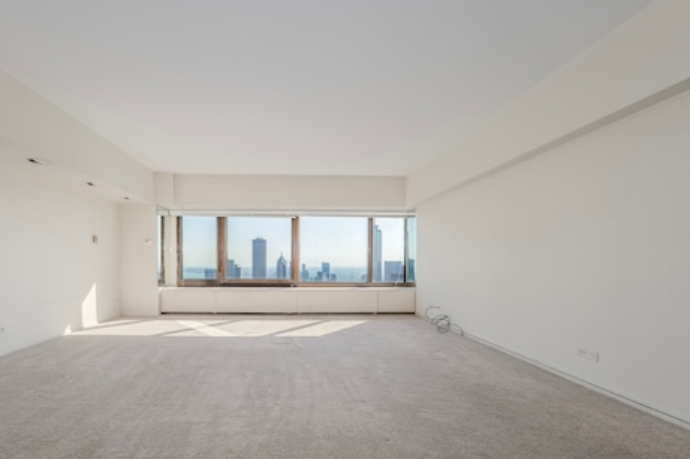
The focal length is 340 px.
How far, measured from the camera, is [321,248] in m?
8.14

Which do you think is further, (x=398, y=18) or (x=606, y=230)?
(x=606, y=230)

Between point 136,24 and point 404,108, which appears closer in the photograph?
point 136,24

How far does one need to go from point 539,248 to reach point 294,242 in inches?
199

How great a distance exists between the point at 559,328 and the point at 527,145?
195 centimetres

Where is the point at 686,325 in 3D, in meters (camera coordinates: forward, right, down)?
(2.77, 2.36, 0.71)

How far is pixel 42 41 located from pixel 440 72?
345 cm

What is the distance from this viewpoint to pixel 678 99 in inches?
118

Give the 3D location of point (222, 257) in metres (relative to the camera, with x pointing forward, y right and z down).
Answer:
(7.53, -2.90, 0.69)

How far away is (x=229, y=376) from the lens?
3196 millimetres

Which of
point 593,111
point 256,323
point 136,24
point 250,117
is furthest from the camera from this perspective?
point 256,323

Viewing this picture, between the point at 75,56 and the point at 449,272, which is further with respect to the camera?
the point at 449,272

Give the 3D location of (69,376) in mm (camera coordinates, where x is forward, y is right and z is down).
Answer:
(2928, -2780, 1477)

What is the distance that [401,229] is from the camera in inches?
334

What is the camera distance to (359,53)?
313 centimetres

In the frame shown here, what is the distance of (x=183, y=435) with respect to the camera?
1997 millimetres

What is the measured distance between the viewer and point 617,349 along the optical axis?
3.22 m

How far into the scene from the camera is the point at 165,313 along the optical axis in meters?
6.75

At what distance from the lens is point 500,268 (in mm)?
4888

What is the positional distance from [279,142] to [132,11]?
9.32 ft

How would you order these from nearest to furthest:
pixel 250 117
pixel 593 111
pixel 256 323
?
pixel 593 111 < pixel 250 117 < pixel 256 323

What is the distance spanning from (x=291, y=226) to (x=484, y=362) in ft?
16.7

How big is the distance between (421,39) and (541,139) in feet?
5.74
